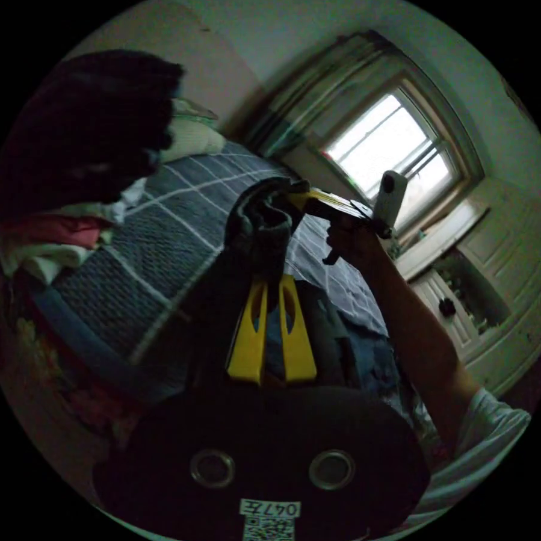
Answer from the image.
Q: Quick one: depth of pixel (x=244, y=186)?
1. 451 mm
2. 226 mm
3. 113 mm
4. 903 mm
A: 4
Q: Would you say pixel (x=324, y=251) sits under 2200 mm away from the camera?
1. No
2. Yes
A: 2
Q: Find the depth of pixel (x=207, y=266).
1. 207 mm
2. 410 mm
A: 2
